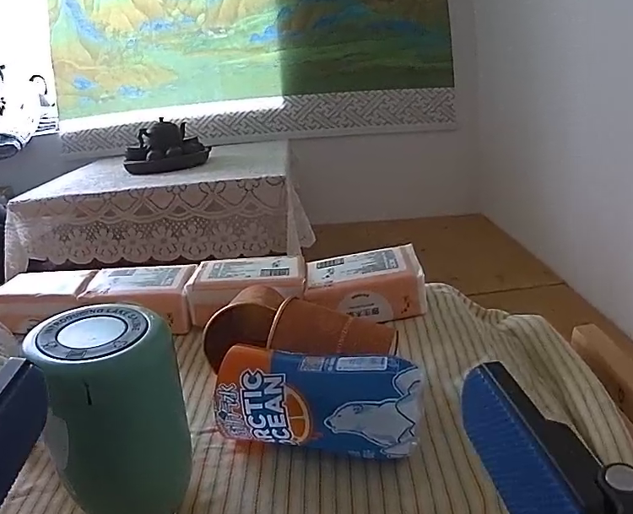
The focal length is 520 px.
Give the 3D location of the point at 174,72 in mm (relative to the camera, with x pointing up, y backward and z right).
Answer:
(653, -1708, -495)

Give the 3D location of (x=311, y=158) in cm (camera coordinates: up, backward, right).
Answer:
(35.2, -184.3, -1.4)

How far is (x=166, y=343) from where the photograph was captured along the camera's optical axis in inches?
9.35

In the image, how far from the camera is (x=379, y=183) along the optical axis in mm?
1892

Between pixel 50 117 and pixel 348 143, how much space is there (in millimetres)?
1204

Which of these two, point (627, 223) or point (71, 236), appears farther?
point (71, 236)

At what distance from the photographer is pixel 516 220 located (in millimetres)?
1612

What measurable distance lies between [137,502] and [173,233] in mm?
993

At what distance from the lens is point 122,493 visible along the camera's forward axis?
22.6 centimetres

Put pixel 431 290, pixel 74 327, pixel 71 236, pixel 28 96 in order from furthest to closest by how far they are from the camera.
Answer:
pixel 28 96
pixel 71 236
pixel 431 290
pixel 74 327

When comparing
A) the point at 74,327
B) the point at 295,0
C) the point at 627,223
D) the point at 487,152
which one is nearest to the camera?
the point at 74,327

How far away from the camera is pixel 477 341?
43.7 centimetres

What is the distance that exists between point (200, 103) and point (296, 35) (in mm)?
418

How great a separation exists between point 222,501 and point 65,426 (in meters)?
0.12

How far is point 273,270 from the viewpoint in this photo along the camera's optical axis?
516mm

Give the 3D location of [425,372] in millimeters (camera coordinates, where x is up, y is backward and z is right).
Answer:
(-92, -400, 87)

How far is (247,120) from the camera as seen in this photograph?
1779 millimetres

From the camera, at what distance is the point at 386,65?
1.74 metres

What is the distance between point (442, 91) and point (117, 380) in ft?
5.86

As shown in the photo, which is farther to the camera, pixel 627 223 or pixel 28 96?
pixel 28 96

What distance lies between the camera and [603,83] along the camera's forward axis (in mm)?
996

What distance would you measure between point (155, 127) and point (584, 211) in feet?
3.79
